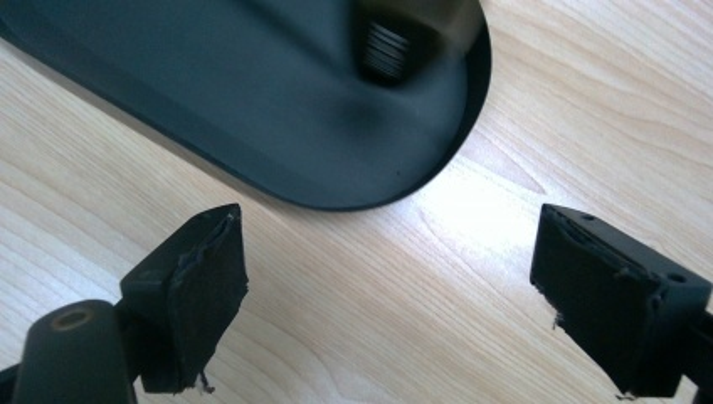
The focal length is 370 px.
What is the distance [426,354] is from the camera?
0.679ft

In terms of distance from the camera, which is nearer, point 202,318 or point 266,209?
point 202,318

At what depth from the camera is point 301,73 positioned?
20.8 centimetres

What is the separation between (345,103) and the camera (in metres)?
0.209

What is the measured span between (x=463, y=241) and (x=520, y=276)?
40 mm

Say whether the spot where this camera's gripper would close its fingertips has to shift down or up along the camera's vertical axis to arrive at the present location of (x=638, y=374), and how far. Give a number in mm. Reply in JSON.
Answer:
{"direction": "down", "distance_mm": 24}

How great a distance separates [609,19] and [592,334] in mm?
226

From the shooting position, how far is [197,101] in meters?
0.204

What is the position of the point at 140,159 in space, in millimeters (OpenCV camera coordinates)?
(-120, -24, 202)

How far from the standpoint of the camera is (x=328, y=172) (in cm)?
20.7

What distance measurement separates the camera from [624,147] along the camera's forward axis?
0.713 feet

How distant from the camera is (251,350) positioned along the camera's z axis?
0.662 feet

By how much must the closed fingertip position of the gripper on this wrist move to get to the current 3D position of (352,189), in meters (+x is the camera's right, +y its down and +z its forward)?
(-0.011, -0.013, 0.095)

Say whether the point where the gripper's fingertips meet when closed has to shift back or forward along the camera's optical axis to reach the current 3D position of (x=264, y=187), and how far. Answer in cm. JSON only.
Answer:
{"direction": "forward", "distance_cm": 8.8}

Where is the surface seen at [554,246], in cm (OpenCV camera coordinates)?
(4.5, 1.0, 8.3)

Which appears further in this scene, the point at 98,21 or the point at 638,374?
the point at 98,21

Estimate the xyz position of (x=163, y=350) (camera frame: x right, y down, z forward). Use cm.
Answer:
(-3.4, 2.6, 6.4)

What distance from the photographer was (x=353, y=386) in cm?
20.4

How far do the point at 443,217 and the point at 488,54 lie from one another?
0.097 m

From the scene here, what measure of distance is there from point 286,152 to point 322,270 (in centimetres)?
6.9

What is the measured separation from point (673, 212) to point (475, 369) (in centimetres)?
15.2

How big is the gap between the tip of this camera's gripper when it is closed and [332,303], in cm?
10.8

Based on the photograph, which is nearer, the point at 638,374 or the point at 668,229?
the point at 638,374

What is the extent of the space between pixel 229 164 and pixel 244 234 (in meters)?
0.040

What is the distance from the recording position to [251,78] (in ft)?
0.677
